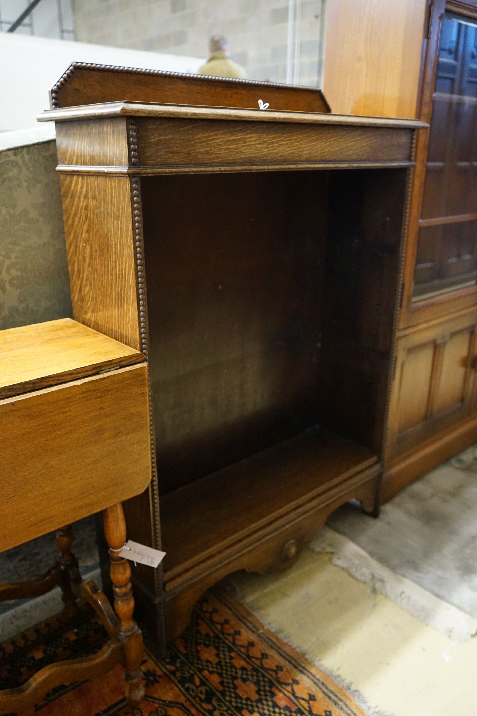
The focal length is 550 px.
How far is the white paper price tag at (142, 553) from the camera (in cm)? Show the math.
Edge pixels: (122, 548), (160, 561)
Physical size: about 9.6 cm
Size in the image = sqrt((160 - 122)^2 + (561 - 548)^2) = 40 px
Depth = focal length * physical size / size in the image = 550 * 9.6 / 40 = 132.0 cm
